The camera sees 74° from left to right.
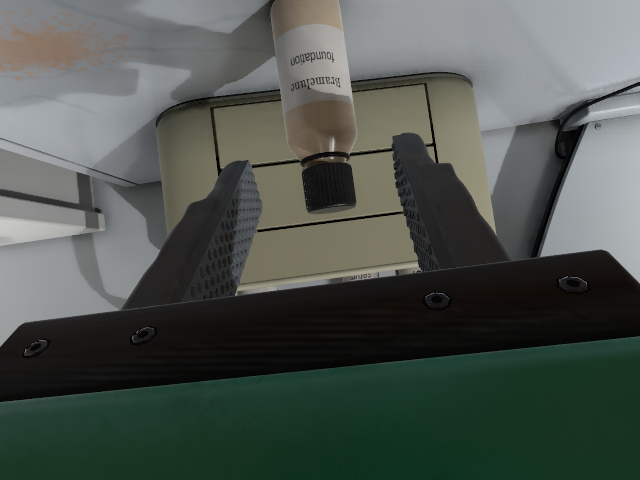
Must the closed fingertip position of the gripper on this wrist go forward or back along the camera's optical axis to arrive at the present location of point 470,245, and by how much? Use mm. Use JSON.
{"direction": "back", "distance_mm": 86}

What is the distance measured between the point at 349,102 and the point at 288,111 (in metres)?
0.03

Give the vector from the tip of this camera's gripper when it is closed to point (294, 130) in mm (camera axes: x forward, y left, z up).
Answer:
(10, 13, 21)

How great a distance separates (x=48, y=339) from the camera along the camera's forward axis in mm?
79

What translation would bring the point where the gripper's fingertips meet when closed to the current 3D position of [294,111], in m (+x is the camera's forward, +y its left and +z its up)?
(0.009, 0.013, 0.030)

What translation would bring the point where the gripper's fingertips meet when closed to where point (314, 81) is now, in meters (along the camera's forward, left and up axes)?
(0.005, 0.004, 0.042)

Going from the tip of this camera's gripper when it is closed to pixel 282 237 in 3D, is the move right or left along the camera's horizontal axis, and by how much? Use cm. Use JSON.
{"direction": "left", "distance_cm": 2.8}

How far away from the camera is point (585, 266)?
2.72 inches

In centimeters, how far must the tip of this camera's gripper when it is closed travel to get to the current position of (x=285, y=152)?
12.0

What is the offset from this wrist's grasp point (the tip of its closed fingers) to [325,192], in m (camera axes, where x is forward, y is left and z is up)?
(0.008, -0.001, -0.007)

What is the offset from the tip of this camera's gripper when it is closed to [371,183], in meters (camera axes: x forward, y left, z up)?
(0.113, -0.034, 0.011)

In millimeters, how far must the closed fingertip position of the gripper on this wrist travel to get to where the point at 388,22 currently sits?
110

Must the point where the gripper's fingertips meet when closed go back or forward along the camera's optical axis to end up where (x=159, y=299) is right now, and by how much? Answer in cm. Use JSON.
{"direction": "back", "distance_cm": 8.2}

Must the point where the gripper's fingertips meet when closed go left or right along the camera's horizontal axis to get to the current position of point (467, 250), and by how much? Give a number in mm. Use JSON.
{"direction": "right", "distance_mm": 31}

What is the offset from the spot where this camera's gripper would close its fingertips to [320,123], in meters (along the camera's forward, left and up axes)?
(0.004, 0.002, 0.023)

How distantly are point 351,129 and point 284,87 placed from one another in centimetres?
3.7

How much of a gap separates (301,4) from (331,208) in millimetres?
92

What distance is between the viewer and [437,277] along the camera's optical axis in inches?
2.90

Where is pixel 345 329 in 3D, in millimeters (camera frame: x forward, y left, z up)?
(67, -4, -14)

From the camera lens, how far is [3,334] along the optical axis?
1.777 feet
